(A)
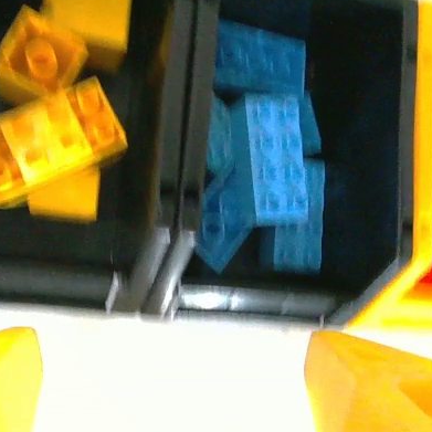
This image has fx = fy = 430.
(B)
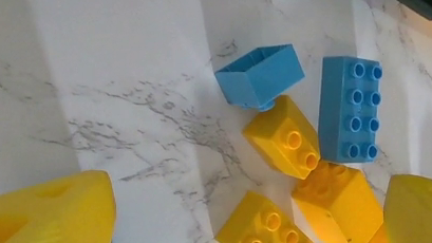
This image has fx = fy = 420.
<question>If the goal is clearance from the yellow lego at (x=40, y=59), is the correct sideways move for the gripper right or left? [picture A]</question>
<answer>right</answer>
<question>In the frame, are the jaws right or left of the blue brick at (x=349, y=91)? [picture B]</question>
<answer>left</answer>
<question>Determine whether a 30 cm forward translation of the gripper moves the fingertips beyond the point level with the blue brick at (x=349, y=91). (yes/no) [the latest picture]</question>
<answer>yes</answer>
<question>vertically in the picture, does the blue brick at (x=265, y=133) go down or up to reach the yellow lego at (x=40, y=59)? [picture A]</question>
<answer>up</answer>
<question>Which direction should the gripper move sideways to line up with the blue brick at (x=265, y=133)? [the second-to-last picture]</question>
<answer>right</answer>
